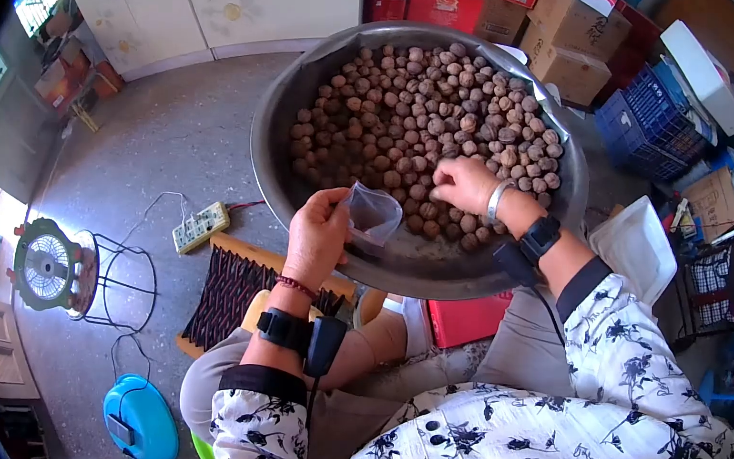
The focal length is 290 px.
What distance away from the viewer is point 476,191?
36.4 centimetres

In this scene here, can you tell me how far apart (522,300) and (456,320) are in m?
0.13

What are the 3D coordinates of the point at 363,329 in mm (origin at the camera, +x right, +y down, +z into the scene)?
(-9, 183, 517)

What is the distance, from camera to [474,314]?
0.52 meters

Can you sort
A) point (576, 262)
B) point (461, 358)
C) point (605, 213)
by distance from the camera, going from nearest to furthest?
point (576, 262), point (461, 358), point (605, 213)

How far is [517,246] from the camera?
33.4 cm

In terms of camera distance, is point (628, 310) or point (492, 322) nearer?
point (628, 310)

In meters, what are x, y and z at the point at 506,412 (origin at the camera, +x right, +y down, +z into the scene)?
(0.133, 0.179, 0.222)

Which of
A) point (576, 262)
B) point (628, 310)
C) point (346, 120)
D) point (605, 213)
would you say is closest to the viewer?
point (628, 310)

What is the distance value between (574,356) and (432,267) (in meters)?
0.32

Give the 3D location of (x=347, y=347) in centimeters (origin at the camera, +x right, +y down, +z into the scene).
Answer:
(-3.8, 21.0, 49.3)

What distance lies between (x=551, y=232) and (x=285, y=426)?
0.38 metres

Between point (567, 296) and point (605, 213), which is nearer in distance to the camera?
point (567, 296)

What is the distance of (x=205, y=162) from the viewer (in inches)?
39.99

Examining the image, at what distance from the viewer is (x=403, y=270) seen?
0.56 metres

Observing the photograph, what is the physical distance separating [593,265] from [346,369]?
42.8 centimetres

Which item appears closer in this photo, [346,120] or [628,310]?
[628,310]

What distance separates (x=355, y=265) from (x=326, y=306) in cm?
19.1

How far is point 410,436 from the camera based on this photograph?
23.8cm

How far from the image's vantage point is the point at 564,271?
0.31 metres

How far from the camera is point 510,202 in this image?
32.7 centimetres

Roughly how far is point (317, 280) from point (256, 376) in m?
0.13

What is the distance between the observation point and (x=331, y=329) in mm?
306
